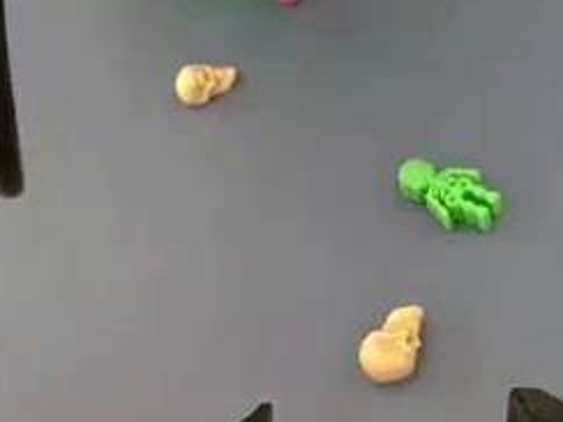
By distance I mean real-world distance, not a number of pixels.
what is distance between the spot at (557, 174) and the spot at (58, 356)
18.3 cm.
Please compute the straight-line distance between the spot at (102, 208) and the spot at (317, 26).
11.5 cm.
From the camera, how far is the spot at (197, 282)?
26.5 cm.
